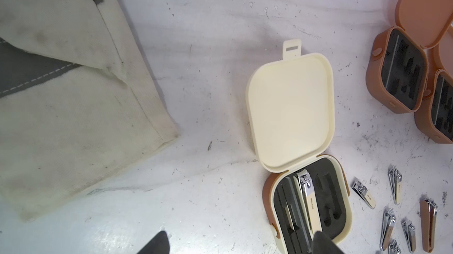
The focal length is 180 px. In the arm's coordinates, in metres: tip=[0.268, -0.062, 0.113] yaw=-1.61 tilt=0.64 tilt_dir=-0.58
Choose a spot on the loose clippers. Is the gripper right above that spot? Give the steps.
Loose clippers: at (364, 192)
Going straight down, the gripper lands at: (210, 198)
Offset right in the picture ≈ 0.214 m
Offset up in the picture ≈ -0.008 m (measured in the arm's xy plane; from this camera angle, the point appears above the landing spot)
Picture right, in the arm's axes = (cos(yaw), sin(yaw)) = (cos(-1.61), sin(-1.61)) = (-0.039, -0.999)
Picture up, in the arm's axes = (-sin(yaw), cos(yaw)) = (0.999, -0.039)
Move = offset right · picture right + offset up · picture up = 0.214 · (-0.039, -0.999) + (-0.008) · (0.999, -0.039) = (-0.016, -0.213) m
Goal = tip + move = (0.268, -0.062) + (-0.016, -0.213) = (0.252, -0.275) m
Length of the move = √((-0.016)² + (-0.213)²) = 0.214 m
Lined up (within 0.02 m)? 0.214 ≥ 0.02, so no
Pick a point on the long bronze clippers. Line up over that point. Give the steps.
Long bronze clippers: at (428, 225)
Going straight down, the gripper lands at: (210, 198)
Offset right in the picture ≈ 0.371 m
Offset up in the picture ≈ -0.073 m
Picture right, in the arm's axes = (cos(yaw), sin(yaw)) = (cos(-1.61), sin(-1.61)) = (-0.039, -0.999)
Picture up, in the arm's axes = (-sin(yaw), cos(yaw)) = (0.999, -0.039)
Move = offset right · picture right + offset up · picture up = 0.371 · (-0.039, -0.999) + (-0.073) · (0.999, -0.039) = (-0.087, -0.368) m
Goal = tip + move = (0.268, -0.062) + (-0.087, -0.368) = (0.181, -0.430) m
Length of the move = √((-0.087)² + (-0.368)²) = 0.378 m
Lined up already (within 0.02 m)? 0.378 ≥ 0.02, so no
